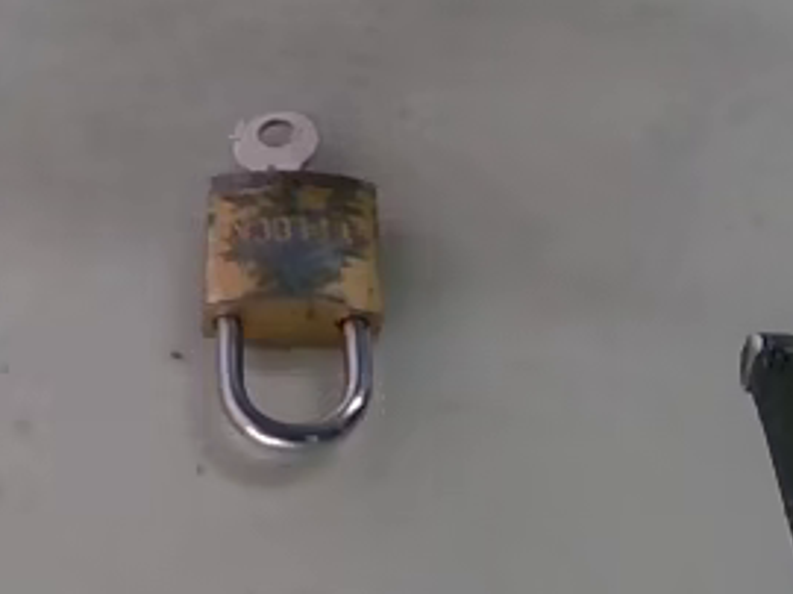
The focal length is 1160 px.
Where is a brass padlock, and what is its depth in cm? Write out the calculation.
Pixel: (292, 236)
Edges: (207, 280), (377, 280)
Apparent span = 377 - 207 = 170 px
Actual span ≈ 2.3 cm
Distance = focal length * actual span / apparent span = 1160 * 2.3 / 170 = 15.7 cm
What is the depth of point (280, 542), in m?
0.142
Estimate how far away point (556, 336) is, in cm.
16.0
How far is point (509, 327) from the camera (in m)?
0.161
